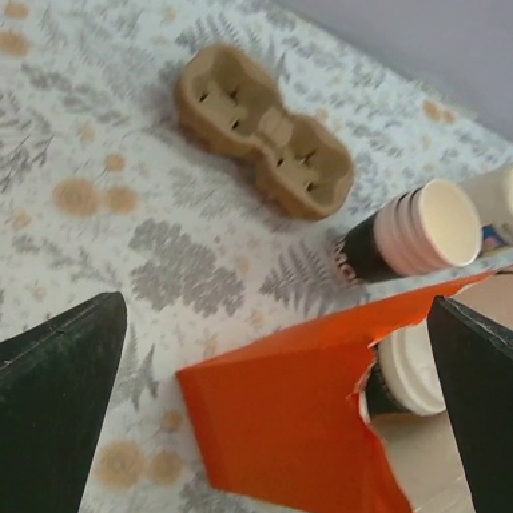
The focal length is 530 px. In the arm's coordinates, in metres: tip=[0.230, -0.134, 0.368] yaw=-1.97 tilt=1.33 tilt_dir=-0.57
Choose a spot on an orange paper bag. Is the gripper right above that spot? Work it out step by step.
Orange paper bag: pixel (282, 429)
Where the gripper would land: (26, 405)
Offset right in the picture ~ 0.135 m
Offset up in the picture ~ -0.019 m
Picture right, in the arm's axes = (cos(yaw), sin(yaw)) = (cos(-1.97), sin(-1.97)) = (-0.389, -0.921)
Picture up, in the arm's axes = (-sin(yaw), cos(yaw)) = (0.921, -0.389)
Move = offset right * picture right + offset up * picture up = 0.135 * (-0.389, -0.921) + (-0.019) * (0.921, -0.389) = (-0.070, -0.117) m
Target = tip + move = (0.230, -0.134) + (-0.070, -0.117) = (0.160, -0.251) m
Length of the move = sqrt((-0.070)**2 + (-0.117)**2) = 0.136 m
Lined up (within 0.02 m)? 0.136 >= 0.02, so no
